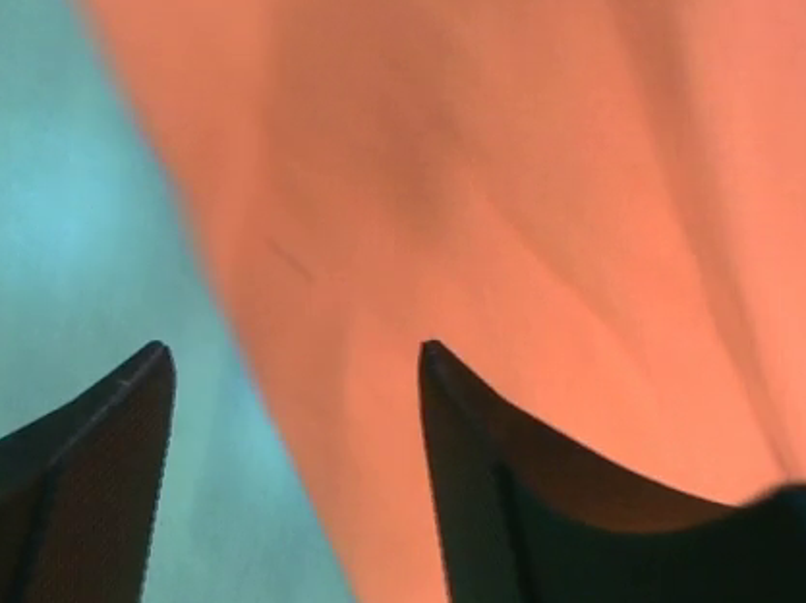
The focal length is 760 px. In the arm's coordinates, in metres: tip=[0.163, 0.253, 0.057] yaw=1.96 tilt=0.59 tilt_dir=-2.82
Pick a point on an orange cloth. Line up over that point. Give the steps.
Orange cloth: pixel (546, 82)
Spot straight below the gripper: (289, 276)
Error right in the picture ≈ 0.065 m
Error up in the picture ≈ 0.049 m
Picture right, in the arm's axes = (cos(yaw), sin(yaw)) = (cos(1.96), sin(1.96)) = (-0.379, 0.925)
Picture up, in the arm's axes = (-sin(yaw), cos(yaw)) = (-0.925, -0.379)
Move = error right * picture right + error up * picture up = 0.065 * (-0.379, 0.925) + 0.049 * (-0.925, -0.379) = (-0.070, 0.042) m
Goal = tip + move = (0.163, 0.253) + (-0.070, 0.042) = (0.093, 0.295) m
Distance to move = sqrt((-0.070)^2 + 0.042^2) = 0.082 m
Lined up before the move (within 0.02 m)? 0.082 >= 0.02, so no
